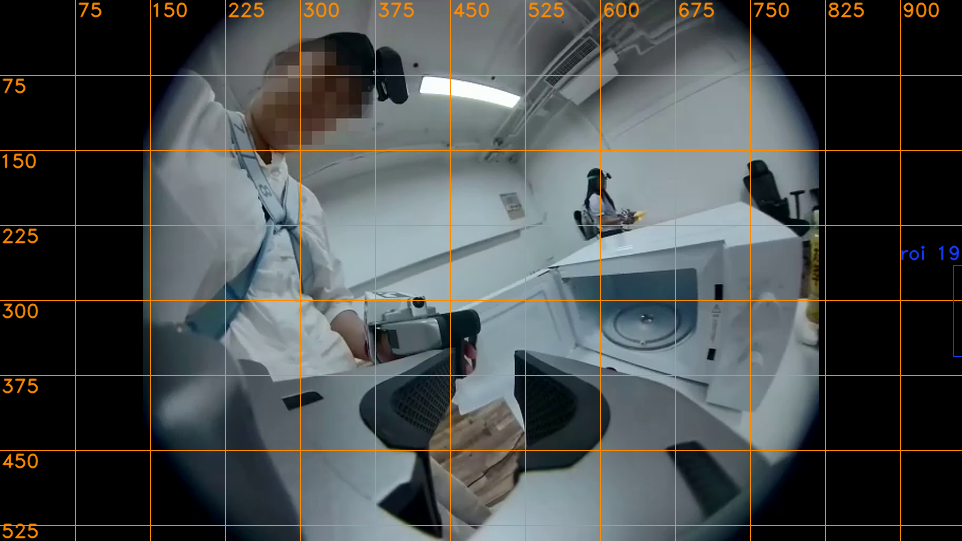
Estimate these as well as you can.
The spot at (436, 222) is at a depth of 2.26m.
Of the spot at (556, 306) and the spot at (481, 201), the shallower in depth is the spot at (556, 306).
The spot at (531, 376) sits 0.08m from the camera.
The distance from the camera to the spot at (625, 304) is 0.39m.
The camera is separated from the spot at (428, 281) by 2.19m.
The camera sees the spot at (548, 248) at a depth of 3.19m.
